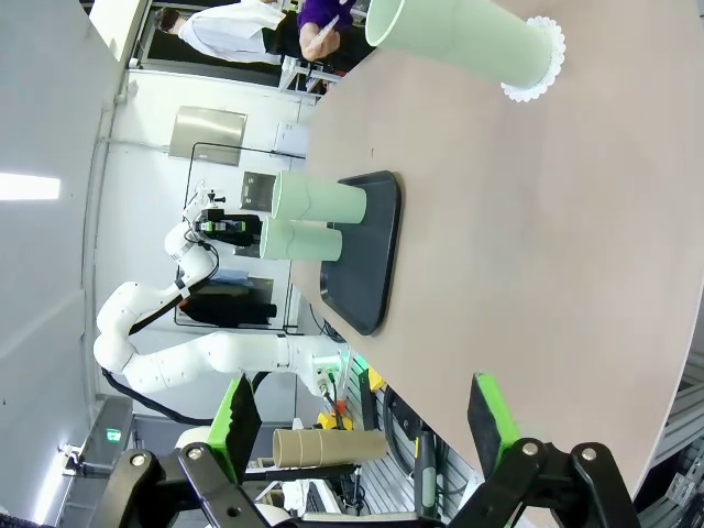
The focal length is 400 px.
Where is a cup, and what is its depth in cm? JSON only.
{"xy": [287, 241], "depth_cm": 76.0}
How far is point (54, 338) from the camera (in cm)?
305.3
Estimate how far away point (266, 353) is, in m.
1.07
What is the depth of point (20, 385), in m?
2.36
